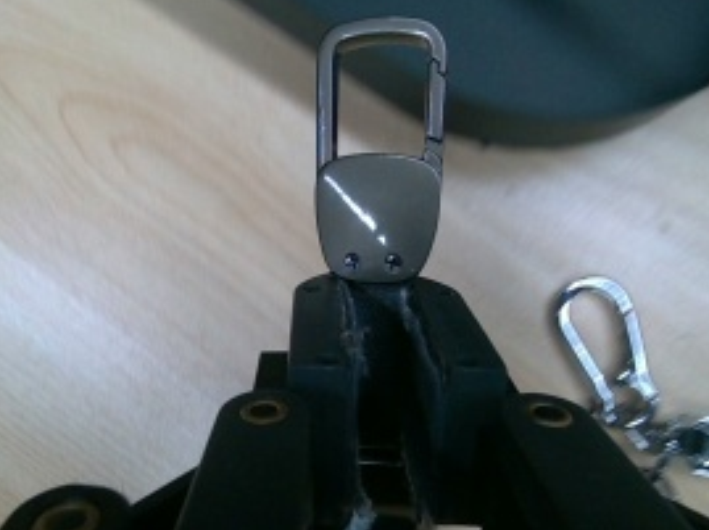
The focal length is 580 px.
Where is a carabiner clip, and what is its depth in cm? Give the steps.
Pixel: (623, 415)
Endpoints: (579, 280), (646, 426)
Apparent span = √((646 − 579)² + (426 − 280)²) = 161 px
Actual span ≈ 4.7 cm
Distance from the camera = focal length × actual span ÷ apparent span = 580 × 4.7 ÷ 161 = 16.9 cm
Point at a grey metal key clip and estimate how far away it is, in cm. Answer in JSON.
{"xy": [375, 188], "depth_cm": 9.7}
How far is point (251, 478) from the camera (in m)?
0.06
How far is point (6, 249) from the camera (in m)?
0.18
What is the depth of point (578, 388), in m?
0.17
